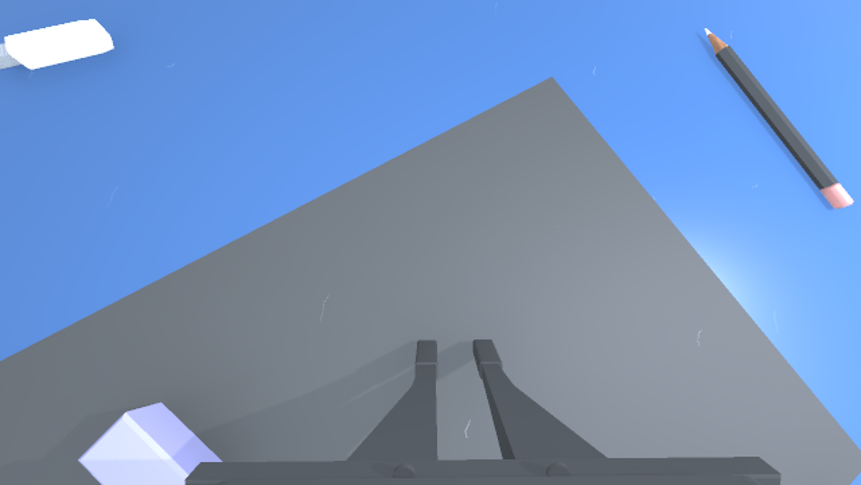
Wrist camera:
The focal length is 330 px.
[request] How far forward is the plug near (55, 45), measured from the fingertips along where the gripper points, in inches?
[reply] 1.3 in.
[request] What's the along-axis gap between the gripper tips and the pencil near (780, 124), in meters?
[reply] 0.069 m.
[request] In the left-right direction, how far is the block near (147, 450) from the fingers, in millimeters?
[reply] Left: 115 mm.
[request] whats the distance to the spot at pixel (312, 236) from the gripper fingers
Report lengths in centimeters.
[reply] 9.1 cm.
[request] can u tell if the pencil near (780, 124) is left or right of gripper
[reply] Right.
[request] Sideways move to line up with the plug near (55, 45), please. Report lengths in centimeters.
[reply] Left: 21.0 cm.
